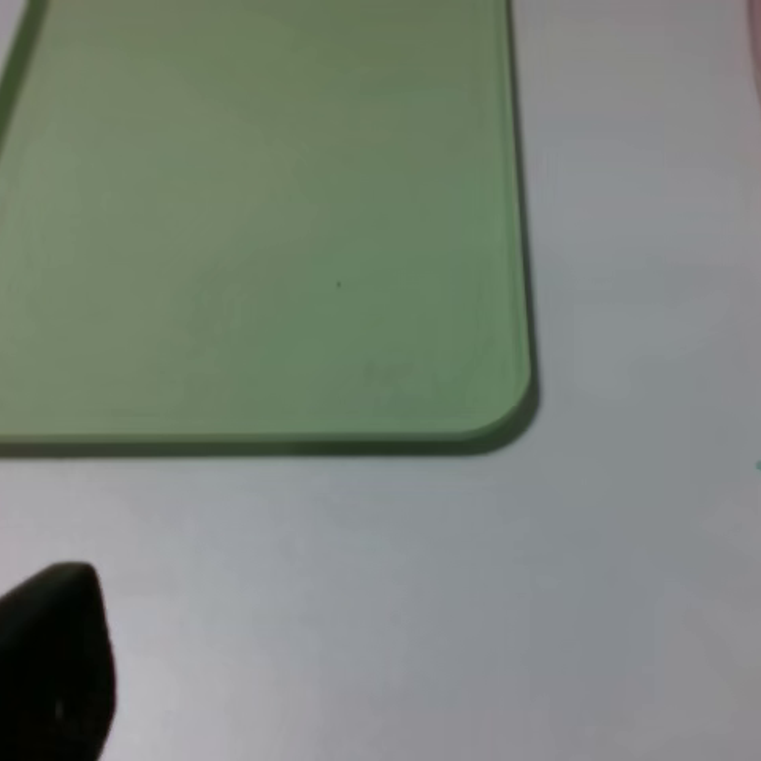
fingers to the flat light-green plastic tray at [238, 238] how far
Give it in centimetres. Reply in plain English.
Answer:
Right now, the flat light-green plastic tray at [238, 238] is 36.6cm from the gripper tips.
